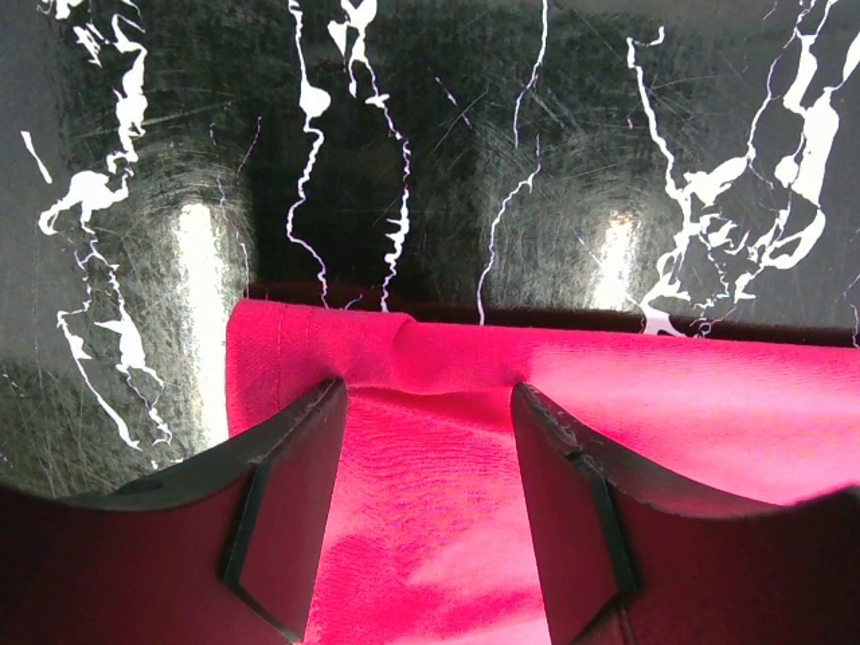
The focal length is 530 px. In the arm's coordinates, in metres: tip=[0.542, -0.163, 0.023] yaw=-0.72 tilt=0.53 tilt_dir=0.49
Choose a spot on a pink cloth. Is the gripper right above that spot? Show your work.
Pink cloth: at (427, 558)
Where the gripper would land: (425, 395)
Gap right in the image ≈ 0.001 m
Gap up in the image ≈ -0.062 m
Image right, in the arm's axes = (cos(yaw), sin(yaw)) = (cos(-0.72), sin(-0.72)) = (0.752, -0.659)
Image up, in the arm's axes = (-sin(yaw), cos(yaw)) = (0.659, 0.752)
Move = gap right × image right + gap up × image up = 0.001 × (0.752, -0.659) + (-0.062) × (0.659, 0.752) = (-0.040, -0.047) m
Goal = tip + move = (0.542, -0.163) + (-0.040, -0.047) = (0.502, -0.210) m
Distance to move = √((-0.040)² + (-0.047)²) = 0.062 m
Lined up (within 0.02 m)? 0.062 ≥ 0.02, so no
